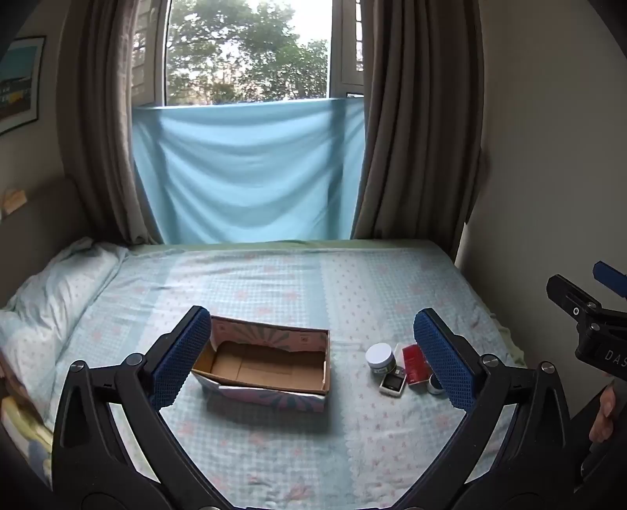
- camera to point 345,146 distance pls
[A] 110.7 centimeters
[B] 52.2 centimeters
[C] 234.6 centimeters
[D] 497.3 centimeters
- A
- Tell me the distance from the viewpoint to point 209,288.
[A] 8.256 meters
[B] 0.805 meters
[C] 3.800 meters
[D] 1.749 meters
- B
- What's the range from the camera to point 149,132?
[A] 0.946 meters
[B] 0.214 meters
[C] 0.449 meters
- A
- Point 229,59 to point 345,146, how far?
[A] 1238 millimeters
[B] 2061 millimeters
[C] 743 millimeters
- C
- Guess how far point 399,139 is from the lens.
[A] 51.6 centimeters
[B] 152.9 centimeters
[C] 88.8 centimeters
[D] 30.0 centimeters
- C
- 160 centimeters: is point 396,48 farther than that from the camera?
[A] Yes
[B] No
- B
